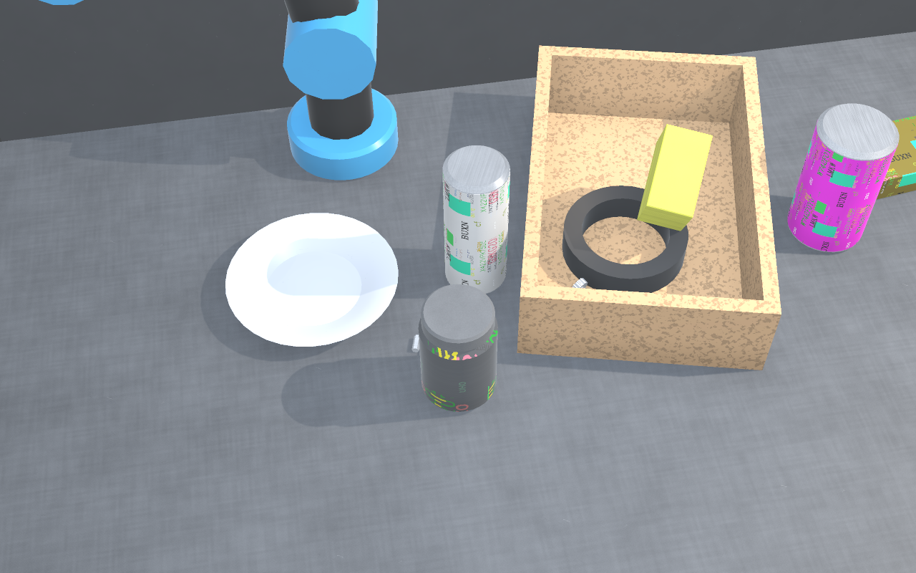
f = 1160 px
Along the camera's viewing axis, the block near [675, 177] is 0.953 m out.
The distance from the camera to the can near [476, 217] is 0.917 m.
From where the picture was taken, the point at [491, 295] is about 0.999 m away.
The z-distance from the camera to the point at [495, 362] is 0.902 m.
